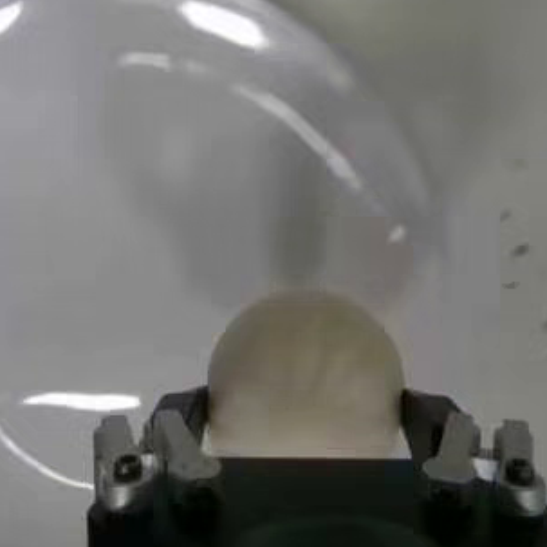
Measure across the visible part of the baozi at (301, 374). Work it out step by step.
Physical size: about 7.6 cm
Opposite edges: (208, 374), (403, 374)
Apparent size = 403 - 208 = 195 px
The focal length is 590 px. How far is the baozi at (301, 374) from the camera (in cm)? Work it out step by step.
Depth = focal length * physical size / apparent size = 590 * 7.6 / 195 = 23.0 cm
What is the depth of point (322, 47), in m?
0.294
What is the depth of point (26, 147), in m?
0.301
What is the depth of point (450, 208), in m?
0.333
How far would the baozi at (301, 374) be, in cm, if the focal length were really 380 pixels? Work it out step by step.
Depth = focal length * physical size / apparent size = 380 * 7.6 / 195 = 14.8 cm
